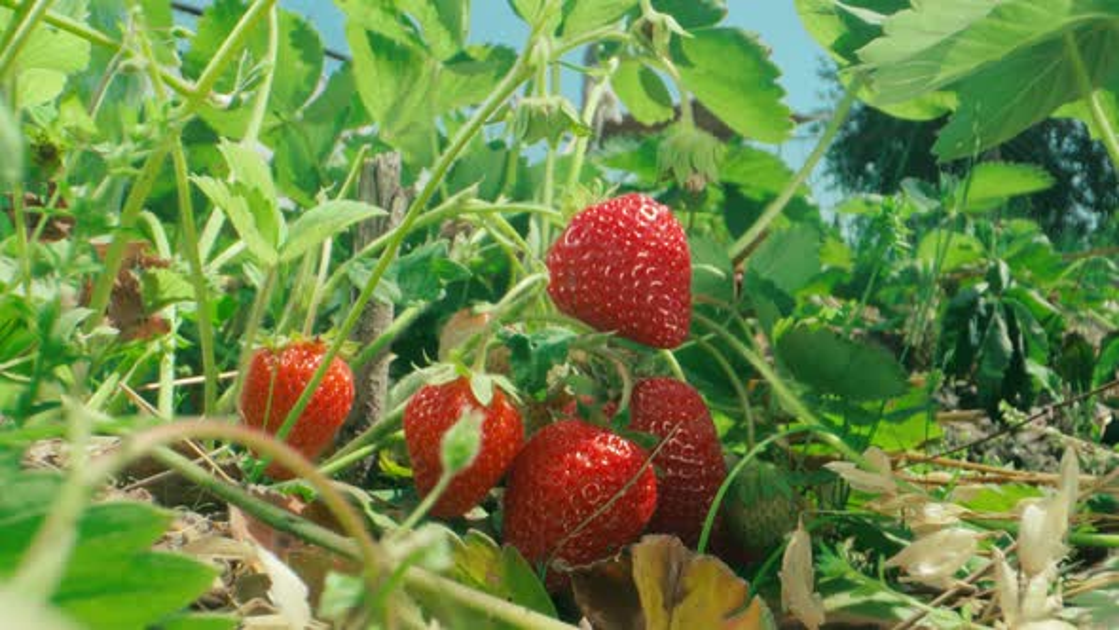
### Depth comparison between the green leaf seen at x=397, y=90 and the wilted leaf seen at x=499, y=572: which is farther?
green leaf

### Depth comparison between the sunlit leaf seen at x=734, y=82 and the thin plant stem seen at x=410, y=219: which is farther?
sunlit leaf

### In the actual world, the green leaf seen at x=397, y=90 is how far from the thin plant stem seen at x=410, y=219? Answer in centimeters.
19.5

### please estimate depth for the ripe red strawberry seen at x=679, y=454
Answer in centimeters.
43.5

